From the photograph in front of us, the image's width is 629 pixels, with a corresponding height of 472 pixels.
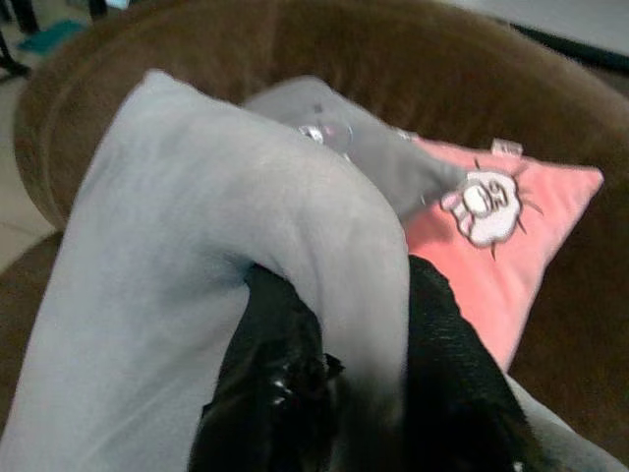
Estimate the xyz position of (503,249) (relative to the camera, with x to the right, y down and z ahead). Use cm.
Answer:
(15.7, 1.3, 33.5)

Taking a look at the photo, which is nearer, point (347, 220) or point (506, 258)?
point (347, 220)

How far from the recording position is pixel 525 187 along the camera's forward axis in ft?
1.157

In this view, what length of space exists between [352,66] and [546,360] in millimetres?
359

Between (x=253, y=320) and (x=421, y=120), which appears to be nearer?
(x=253, y=320)

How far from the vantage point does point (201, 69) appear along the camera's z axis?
0.468m

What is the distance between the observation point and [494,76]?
41.7cm

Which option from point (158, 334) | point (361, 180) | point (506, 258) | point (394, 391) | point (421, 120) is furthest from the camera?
point (421, 120)

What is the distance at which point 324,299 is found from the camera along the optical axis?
6.6 cm

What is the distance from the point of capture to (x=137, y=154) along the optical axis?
5.08 inches

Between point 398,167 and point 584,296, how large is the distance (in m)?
0.222

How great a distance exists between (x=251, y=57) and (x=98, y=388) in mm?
440

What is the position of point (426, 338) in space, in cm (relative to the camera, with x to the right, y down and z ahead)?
(1.6, 1.6, 6.0)

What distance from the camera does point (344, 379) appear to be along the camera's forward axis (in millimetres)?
63

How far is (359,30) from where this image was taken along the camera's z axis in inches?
17.66

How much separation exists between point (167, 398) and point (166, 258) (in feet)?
0.117

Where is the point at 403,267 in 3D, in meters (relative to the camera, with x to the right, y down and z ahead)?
(0.015, 0.006, 0.067)

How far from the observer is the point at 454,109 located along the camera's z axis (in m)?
0.422

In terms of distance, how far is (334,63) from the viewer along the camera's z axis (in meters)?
0.454

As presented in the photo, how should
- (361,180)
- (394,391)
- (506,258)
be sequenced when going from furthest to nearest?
(506,258) > (361,180) > (394,391)

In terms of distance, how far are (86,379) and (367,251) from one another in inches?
3.82

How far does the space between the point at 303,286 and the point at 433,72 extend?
1.393 feet

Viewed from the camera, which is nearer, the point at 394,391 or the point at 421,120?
the point at 394,391
